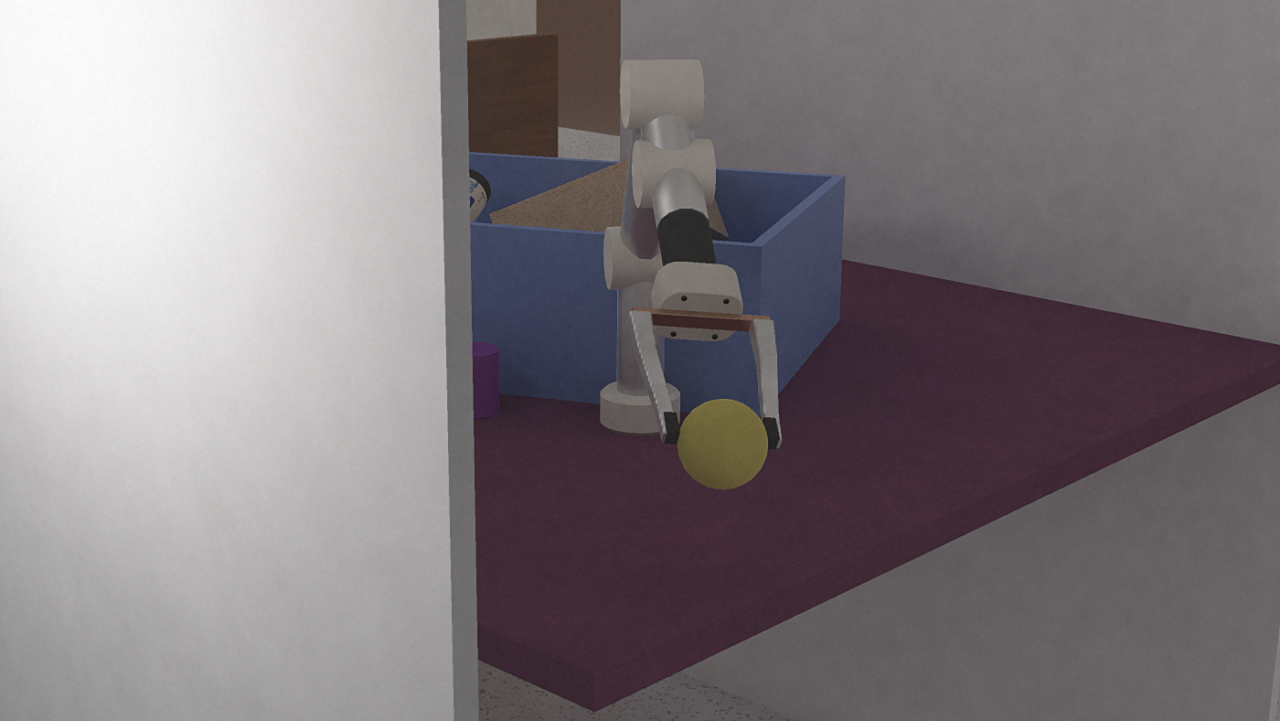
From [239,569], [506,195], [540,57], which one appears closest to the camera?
[239,569]

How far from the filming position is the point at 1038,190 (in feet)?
7.12

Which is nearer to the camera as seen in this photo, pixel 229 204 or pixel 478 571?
pixel 229 204

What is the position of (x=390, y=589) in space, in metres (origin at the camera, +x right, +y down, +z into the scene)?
(-0.153, 0.141, 1.103)

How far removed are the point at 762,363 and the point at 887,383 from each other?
488 mm

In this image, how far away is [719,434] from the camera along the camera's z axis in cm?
128.9

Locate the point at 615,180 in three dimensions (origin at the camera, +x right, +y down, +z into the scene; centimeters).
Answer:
(-2.6, -18.9, 188.8)

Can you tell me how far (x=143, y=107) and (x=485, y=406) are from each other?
59.5 centimetres

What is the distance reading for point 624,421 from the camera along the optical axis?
166.5 centimetres

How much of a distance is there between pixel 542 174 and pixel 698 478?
899 mm

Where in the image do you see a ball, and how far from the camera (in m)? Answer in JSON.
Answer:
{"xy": [722, 444], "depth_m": 1.287}

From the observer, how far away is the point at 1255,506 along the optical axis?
6.750 ft

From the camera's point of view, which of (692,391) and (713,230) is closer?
(692,391)

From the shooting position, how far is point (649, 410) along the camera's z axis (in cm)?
166.0

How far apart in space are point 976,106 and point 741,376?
0.67 meters

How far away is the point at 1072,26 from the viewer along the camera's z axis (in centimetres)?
209.6

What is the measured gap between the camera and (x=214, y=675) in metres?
1.27

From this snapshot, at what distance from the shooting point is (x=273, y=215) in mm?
1110
